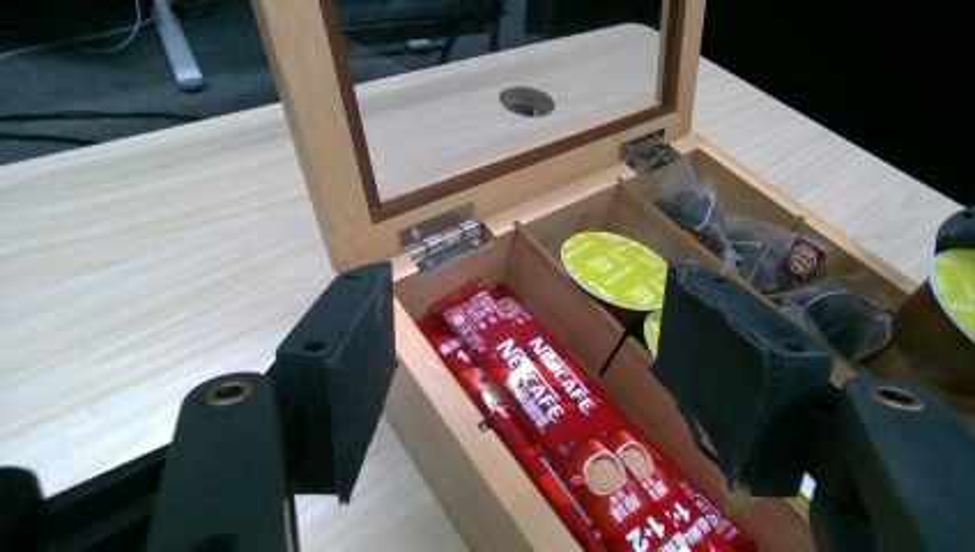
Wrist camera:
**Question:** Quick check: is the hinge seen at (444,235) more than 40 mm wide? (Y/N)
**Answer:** N.

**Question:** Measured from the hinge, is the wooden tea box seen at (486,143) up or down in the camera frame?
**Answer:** up

